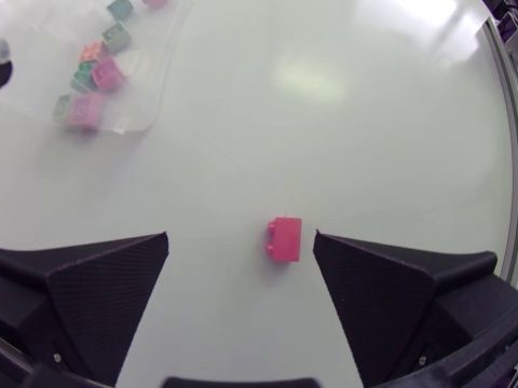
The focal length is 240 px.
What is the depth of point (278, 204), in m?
0.203
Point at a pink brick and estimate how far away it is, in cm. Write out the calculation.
Position in the image: (285, 226)
Edges: (282, 261), (285, 218)
Apparent span = √((285 - 282)² + (261 - 218)²) = 43 px
Actual span ≈ 3.1 cm
Distance = focal length × actual span / apparent span = 240 × 3.1 / 43 = 17.3 cm
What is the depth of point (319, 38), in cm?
24.0
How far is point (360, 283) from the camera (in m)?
0.068
